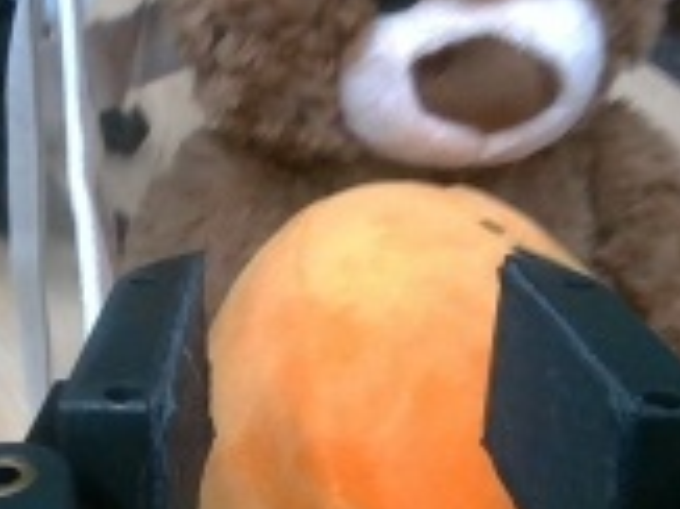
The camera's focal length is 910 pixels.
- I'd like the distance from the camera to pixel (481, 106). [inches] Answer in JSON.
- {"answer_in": 8.1}
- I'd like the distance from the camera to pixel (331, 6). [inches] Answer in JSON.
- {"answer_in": 8.1}
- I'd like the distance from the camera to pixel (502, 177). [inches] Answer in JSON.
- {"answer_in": 10.0}
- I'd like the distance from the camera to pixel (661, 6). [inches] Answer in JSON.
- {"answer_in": 9.3}
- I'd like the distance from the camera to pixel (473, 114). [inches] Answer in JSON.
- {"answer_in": 8.1}
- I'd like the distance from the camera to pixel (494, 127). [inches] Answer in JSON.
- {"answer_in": 8.2}
